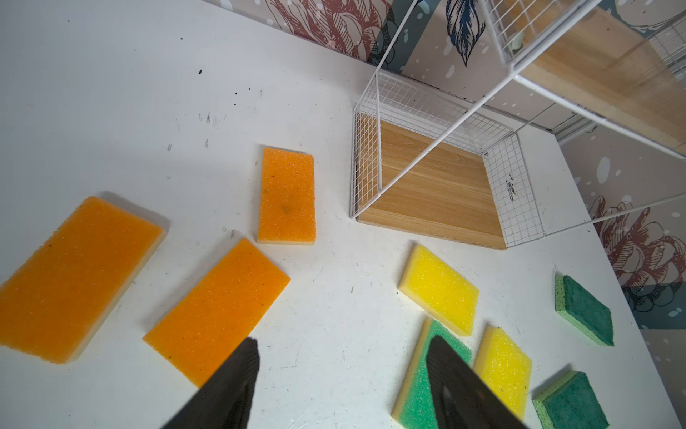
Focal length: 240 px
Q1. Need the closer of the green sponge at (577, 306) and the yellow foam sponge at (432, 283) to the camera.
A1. yellow foam sponge

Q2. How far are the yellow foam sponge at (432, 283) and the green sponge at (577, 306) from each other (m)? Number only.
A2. 0.322

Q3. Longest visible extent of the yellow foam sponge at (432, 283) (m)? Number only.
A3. 0.122

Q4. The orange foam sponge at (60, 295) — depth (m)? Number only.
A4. 0.196

